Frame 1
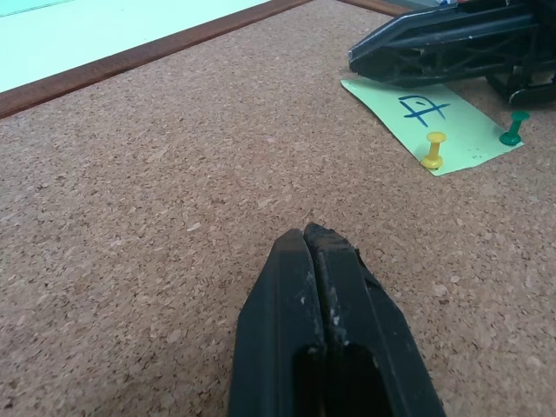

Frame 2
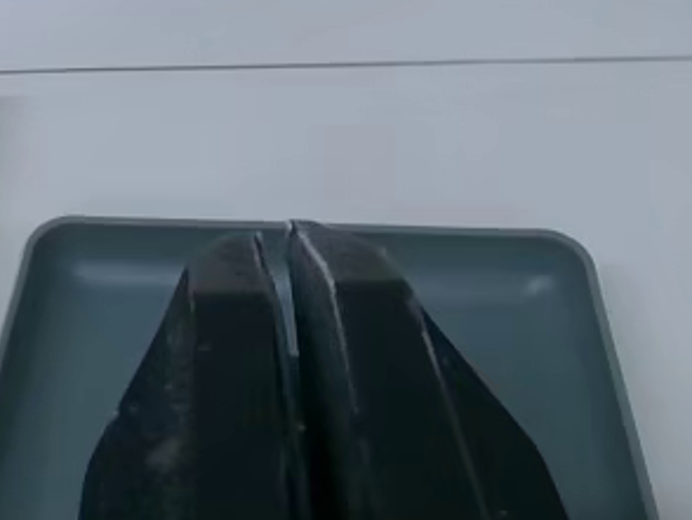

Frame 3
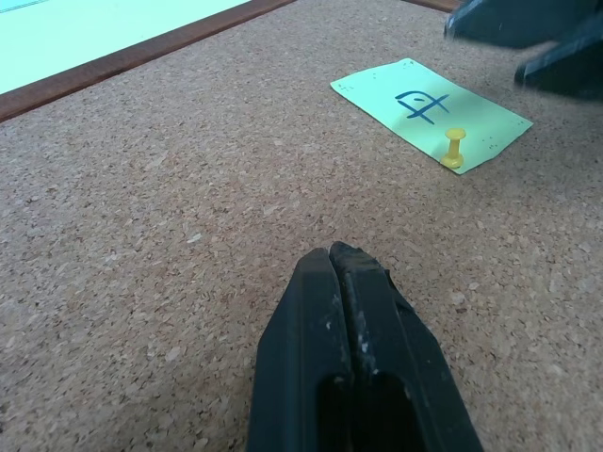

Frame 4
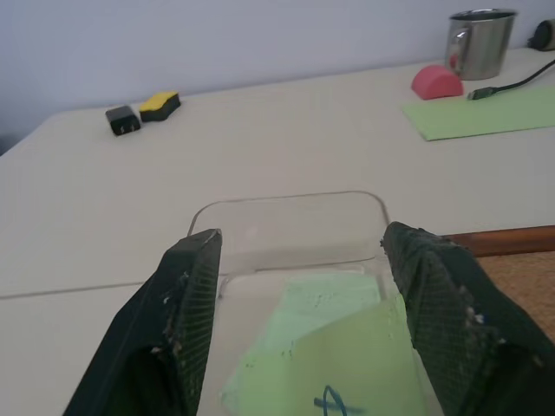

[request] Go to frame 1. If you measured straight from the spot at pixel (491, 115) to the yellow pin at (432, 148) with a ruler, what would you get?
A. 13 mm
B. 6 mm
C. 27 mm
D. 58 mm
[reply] D
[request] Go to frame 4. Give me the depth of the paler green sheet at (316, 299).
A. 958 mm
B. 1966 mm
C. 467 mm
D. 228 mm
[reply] D
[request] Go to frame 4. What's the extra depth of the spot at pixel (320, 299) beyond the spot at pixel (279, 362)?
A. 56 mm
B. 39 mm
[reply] B
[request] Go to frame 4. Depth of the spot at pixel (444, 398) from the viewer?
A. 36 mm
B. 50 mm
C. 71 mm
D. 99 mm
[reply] C
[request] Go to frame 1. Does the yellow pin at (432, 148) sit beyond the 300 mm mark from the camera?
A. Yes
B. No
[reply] B
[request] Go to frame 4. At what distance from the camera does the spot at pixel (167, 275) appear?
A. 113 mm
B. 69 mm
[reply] B
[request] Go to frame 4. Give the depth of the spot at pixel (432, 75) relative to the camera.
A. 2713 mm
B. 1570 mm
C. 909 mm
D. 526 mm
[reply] D
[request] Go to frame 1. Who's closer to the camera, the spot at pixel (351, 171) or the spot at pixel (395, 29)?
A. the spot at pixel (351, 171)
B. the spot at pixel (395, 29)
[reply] A
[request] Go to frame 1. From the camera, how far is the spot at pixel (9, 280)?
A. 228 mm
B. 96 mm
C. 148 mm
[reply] B
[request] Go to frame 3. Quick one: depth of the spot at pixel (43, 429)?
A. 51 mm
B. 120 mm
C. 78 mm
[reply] C
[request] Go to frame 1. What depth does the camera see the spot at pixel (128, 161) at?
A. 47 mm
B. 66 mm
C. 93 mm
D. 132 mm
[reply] D
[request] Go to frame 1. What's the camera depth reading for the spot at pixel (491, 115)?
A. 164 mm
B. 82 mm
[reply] A
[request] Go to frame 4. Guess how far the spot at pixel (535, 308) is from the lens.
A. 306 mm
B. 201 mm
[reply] B
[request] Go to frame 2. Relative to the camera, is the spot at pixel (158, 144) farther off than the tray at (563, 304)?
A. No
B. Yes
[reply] B
